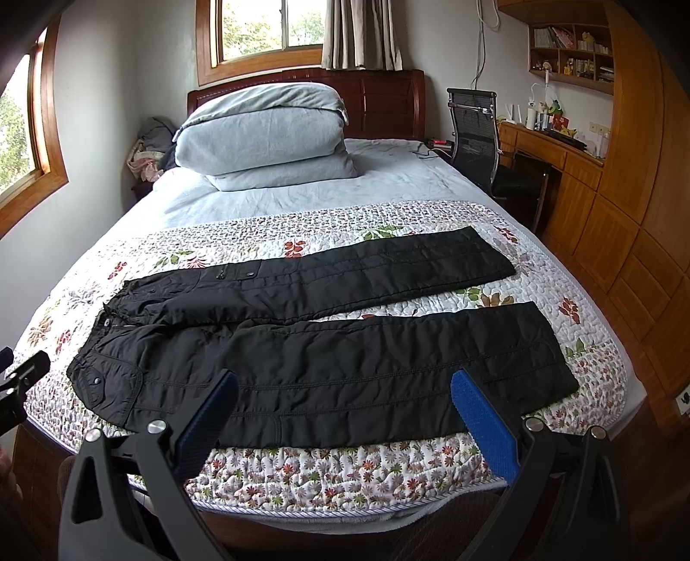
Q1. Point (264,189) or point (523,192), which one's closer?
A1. Point (264,189)

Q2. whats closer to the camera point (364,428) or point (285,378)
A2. Point (364,428)

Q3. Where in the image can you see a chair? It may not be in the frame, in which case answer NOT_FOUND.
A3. (475,134)

